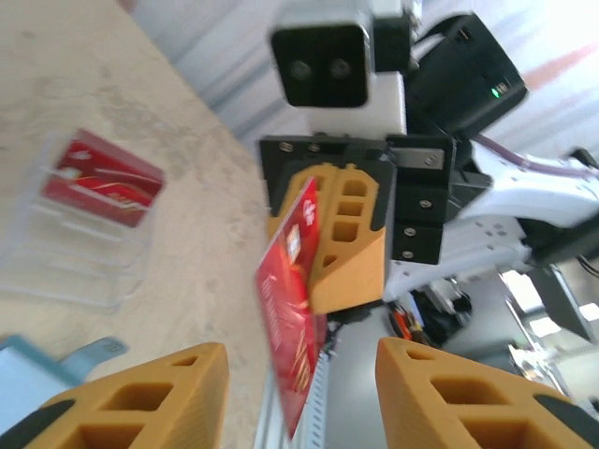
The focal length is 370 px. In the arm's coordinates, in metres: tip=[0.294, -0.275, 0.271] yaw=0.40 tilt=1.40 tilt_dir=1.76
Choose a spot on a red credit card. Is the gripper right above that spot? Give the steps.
Red credit card: pixel (296, 331)
Spot straight below the gripper: below the image
Error right in the image ≈ 0.014 m
Error up in the image ≈ 0.019 m
Image right, in the arm's axes = (cos(yaw), sin(yaw)) = (cos(0.40), sin(0.40)) = (0.921, 0.389)
Image up, in the arm's axes = (-sin(yaw), cos(yaw)) = (-0.389, 0.921)
Move = error right · image right + error up · image up = 0.014 · (0.921, 0.389) + 0.019 · (-0.389, 0.921) = (0.006, 0.023) m
Target = tip + move = (0.294, -0.275) + (0.006, 0.023) = (0.300, -0.252) m
Length of the move = √(0.006² + 0.023²) = 0.024 m
Lined up (within 0.02 m)? 0.024 ≥ 0.02, so no
